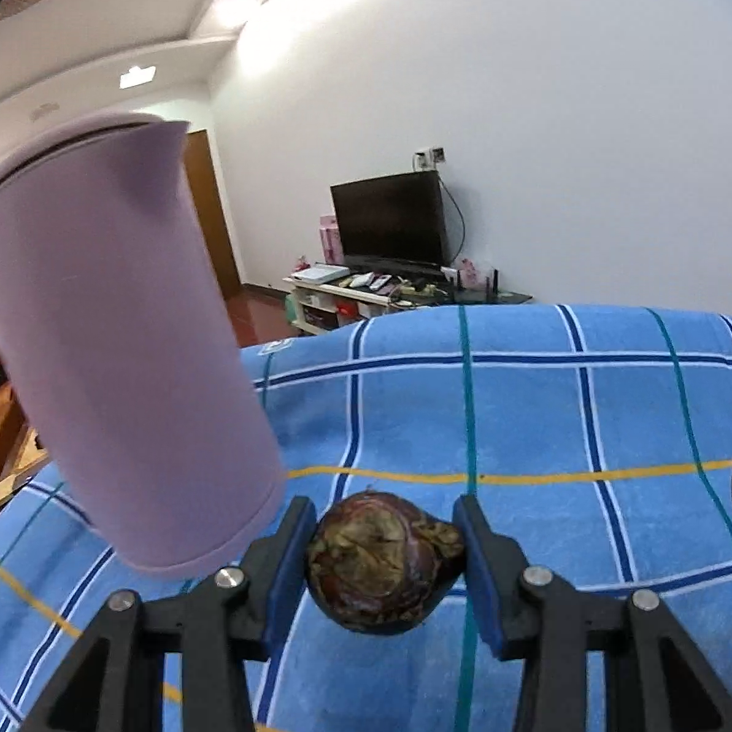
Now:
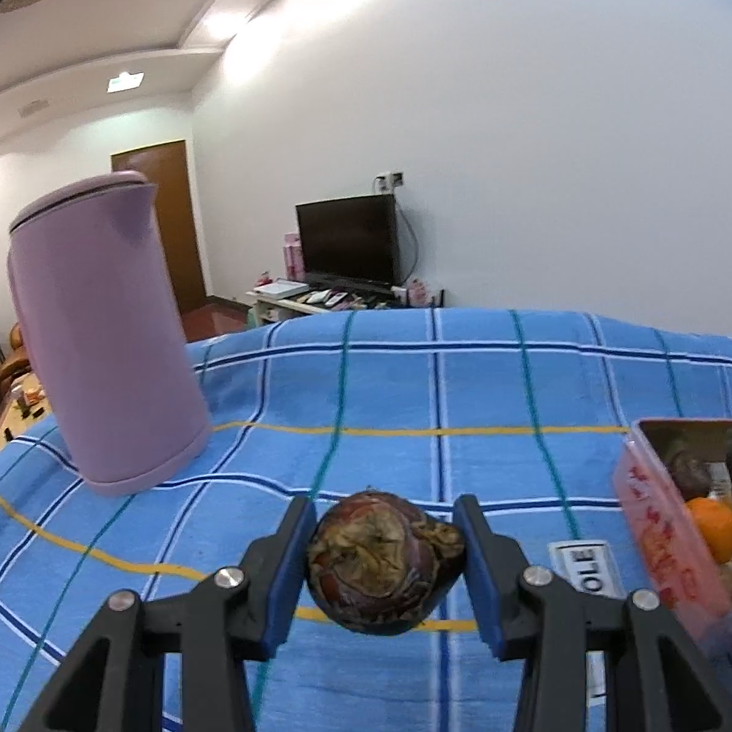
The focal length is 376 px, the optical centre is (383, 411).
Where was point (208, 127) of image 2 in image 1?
[229, 115]
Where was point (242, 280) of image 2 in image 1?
[277, 266]
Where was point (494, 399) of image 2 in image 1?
[653, 428]
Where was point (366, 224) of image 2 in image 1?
[408, 203]
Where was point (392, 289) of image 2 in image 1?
[442, 271]
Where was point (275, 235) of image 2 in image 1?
[310, 219]
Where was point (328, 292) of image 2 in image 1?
[371, 275]
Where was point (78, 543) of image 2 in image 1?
hidden
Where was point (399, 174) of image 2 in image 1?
[439, 150]
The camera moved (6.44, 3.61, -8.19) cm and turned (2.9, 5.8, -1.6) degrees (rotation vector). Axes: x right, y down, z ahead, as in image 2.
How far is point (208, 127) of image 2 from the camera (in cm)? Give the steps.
Match in image 1: (229, 115)
Lens distortion: too large to triangulate
Depth by eye ≈ 265.7 cm
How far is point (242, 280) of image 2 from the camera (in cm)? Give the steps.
Match in image 1: (277, 266)
Lens distortion: too large to triangulate
Depth by eye ≈ 318.6 cm
